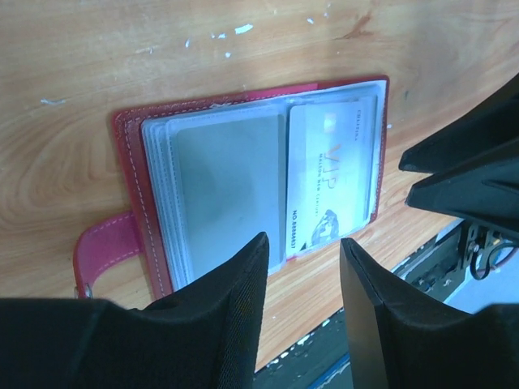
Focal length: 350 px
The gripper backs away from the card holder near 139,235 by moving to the right.
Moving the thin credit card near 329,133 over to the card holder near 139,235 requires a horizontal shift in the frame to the left.
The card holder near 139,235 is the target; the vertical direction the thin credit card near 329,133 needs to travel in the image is down.
